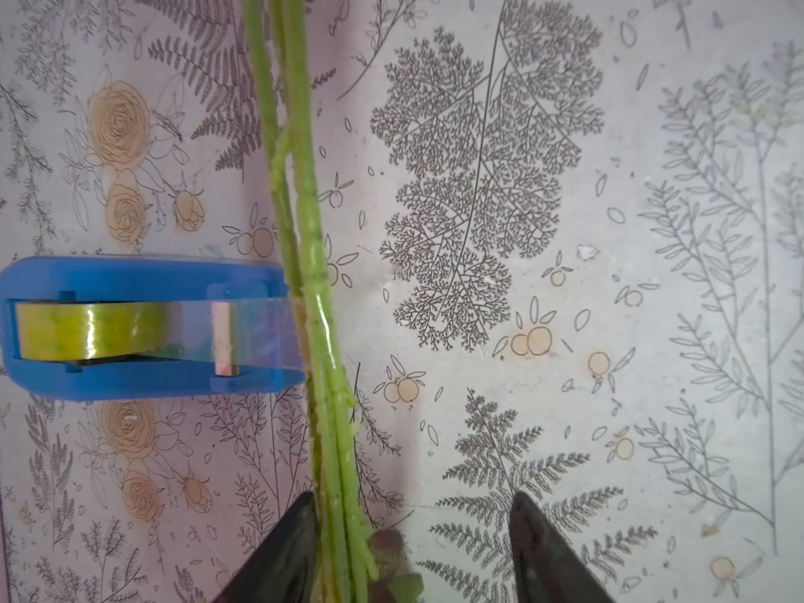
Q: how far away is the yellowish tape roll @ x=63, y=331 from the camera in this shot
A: 0.117 m
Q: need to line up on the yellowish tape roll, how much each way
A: 0.123 m left; 0.030 m up
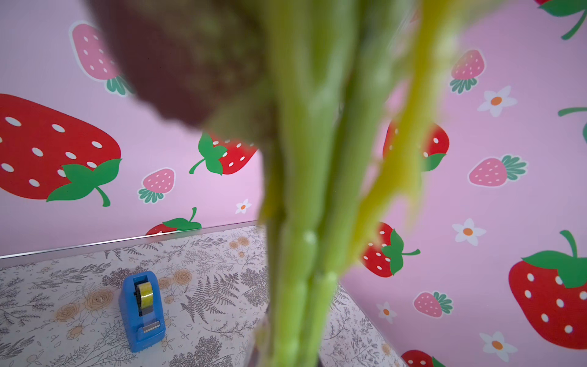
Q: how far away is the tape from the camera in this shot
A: 0.373 m
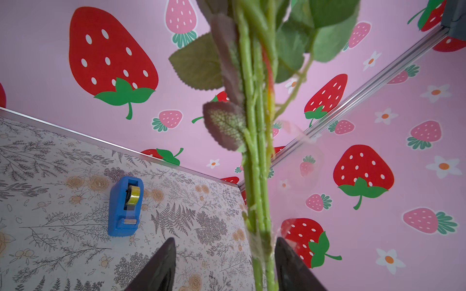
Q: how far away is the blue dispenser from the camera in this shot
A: 0.357 m
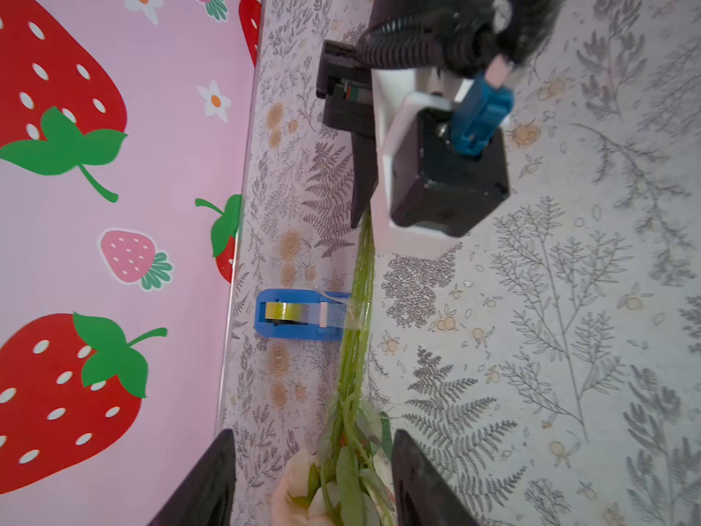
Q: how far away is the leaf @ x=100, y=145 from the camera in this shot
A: 0.357 m
